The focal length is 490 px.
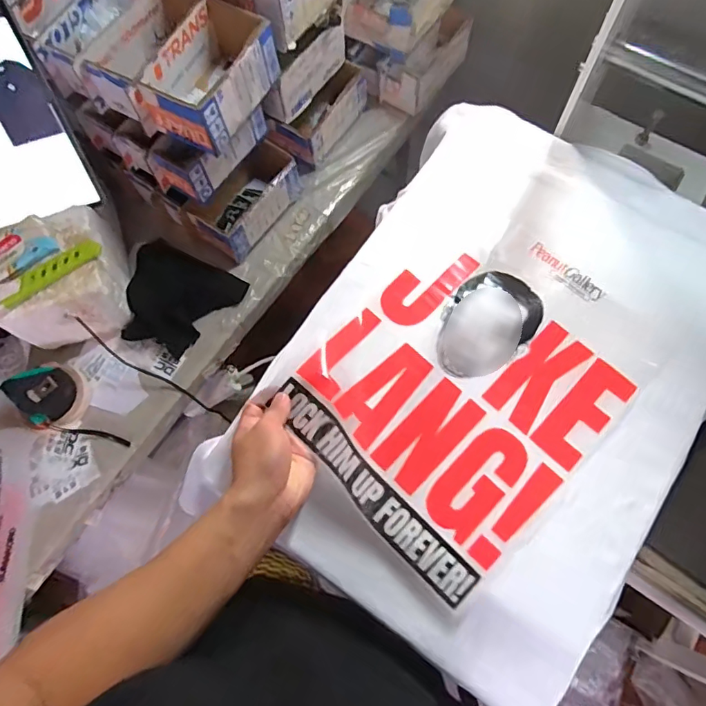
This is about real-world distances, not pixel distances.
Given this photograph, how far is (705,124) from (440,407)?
0.668 m

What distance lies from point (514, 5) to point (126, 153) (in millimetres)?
618

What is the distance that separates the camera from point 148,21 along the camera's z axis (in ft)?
2.028

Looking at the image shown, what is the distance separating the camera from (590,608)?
452mm

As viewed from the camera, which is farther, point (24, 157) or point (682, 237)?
point (24, 157)

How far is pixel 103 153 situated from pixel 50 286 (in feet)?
0.756

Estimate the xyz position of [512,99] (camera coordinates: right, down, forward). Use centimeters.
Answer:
(26.9, -42.7, 83.2)

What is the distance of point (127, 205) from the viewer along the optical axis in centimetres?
75.2

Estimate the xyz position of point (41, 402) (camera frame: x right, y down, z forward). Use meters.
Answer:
(-0.409, 0.065, 0.647)

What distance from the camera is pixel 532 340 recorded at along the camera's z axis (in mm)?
538

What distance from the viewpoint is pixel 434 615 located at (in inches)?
18.39

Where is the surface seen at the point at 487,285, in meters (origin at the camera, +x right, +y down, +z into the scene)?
(0.154, -0.077, 0.563)

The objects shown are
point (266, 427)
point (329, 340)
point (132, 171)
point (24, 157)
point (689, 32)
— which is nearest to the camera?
point (266, 427)

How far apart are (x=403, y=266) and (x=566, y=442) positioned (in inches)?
10.22

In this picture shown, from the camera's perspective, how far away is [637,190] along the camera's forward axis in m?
0.606

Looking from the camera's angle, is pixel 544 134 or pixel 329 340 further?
pixel 544 134

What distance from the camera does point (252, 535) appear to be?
0.411 meters

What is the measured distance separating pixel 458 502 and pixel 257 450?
0.207 m

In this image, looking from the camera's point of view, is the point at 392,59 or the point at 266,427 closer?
the point at 266,427

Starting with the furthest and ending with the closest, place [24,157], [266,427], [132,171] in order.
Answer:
[132,171]
[24,157]
[266,427]

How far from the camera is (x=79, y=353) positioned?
702 millimetres

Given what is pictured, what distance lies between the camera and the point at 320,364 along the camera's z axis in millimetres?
527

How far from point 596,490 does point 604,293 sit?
0.217 meters
